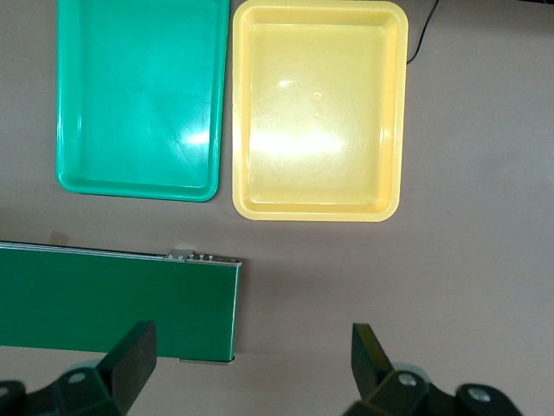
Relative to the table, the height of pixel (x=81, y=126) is 0 mm.
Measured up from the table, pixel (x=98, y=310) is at 71 mm.
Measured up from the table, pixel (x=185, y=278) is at 70 mm.
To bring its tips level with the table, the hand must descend 397 mm.
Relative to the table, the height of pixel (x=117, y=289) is 71 mm.
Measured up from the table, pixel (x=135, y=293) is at 70 mm.
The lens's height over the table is 554 mm.
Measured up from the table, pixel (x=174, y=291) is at 70 mm.
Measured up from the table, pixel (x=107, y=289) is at 71 mm.
